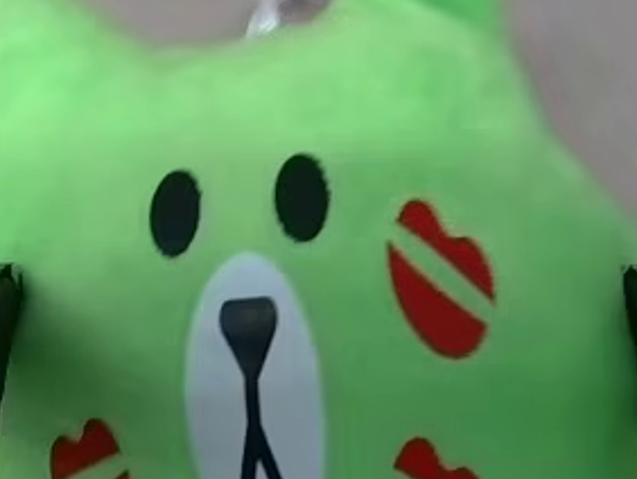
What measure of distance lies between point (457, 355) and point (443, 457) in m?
0.011

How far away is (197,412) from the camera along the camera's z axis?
0.309 feet

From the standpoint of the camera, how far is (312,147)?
0.323 ft

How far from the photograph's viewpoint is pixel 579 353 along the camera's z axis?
9.7 centimetres

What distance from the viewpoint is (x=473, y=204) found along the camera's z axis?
98mm

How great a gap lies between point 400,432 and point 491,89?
42mm

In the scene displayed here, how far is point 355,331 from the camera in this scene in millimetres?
93

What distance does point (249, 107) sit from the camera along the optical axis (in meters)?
0.102

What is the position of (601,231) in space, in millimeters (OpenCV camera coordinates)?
(32, -1, 104)

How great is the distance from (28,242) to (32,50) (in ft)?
0.090

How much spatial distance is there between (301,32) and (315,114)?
0.056 feet

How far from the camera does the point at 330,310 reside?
94 mm

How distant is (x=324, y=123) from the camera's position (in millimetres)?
100

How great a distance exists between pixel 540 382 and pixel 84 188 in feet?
0.180

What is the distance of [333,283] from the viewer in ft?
0.308

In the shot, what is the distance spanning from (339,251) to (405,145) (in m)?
0.014

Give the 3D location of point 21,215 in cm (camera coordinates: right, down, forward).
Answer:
(-3.5, -0.3, 10.4)

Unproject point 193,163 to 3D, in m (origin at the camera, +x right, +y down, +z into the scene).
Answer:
(-0.014, -0.009, 0.100)
